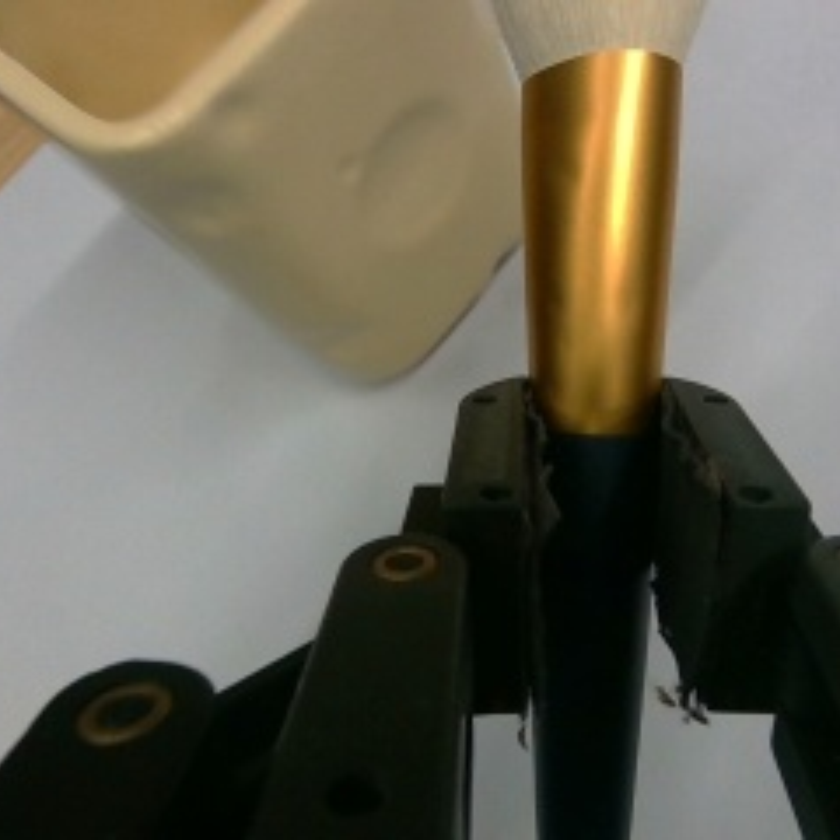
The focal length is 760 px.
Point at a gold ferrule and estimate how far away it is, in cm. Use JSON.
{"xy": [600, 103], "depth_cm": 8.1}
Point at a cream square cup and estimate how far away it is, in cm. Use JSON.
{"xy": [292, 127], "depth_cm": 12.9}
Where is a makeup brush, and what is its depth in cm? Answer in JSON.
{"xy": [596, 47], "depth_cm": 8.0}
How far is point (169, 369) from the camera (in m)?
0.238
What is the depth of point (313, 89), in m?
0.128
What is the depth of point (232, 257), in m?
0.146
